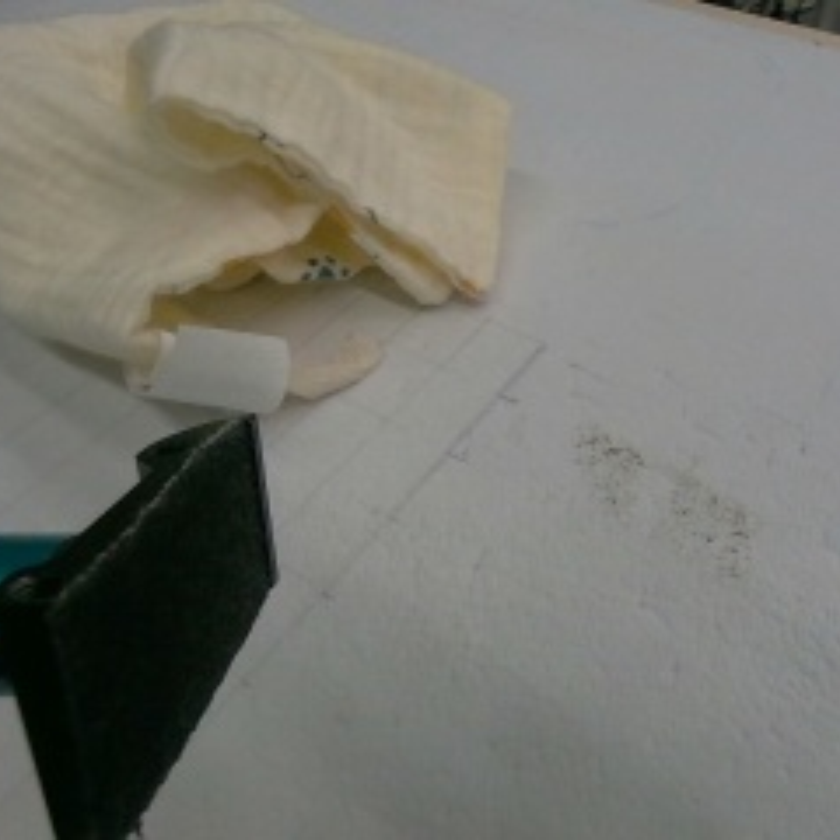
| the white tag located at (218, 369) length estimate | 31 millimeters |
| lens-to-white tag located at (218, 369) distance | 183 millimeters |
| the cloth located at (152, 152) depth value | 201 millimeters |
